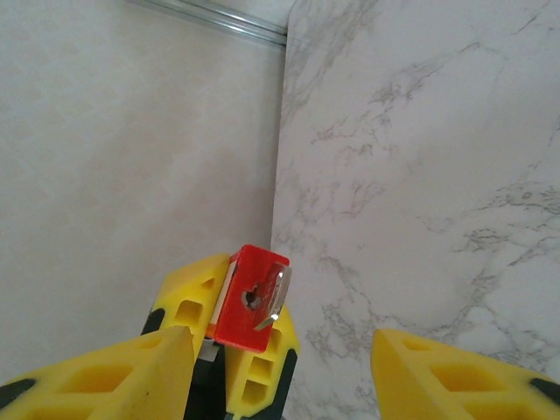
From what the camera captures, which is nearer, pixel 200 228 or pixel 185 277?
pixel 185 277

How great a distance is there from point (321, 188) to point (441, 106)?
7.80 inches

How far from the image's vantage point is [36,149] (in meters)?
0.55

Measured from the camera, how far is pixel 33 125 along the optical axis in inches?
21.85

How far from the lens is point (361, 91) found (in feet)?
1.25

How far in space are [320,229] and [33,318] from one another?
45.4 cm

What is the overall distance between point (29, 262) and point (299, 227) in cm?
41.9

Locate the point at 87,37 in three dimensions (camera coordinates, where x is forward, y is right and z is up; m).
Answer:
(0.607, -0.342, 0.313)

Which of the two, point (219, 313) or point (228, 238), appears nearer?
point (219, 313)

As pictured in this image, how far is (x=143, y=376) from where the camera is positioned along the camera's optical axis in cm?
6.6

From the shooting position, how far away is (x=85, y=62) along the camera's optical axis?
1.969 feet

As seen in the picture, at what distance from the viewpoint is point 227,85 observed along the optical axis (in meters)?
0.70

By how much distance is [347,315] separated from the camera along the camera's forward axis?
0.35m

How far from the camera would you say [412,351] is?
76 mm

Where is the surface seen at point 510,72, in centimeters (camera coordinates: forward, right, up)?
(21.5, 14.5, 8.9)

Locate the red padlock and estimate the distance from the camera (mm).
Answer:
[249, 306], 133 mm

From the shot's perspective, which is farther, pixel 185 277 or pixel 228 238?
pixel 228 238

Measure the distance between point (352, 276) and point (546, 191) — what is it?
196mm
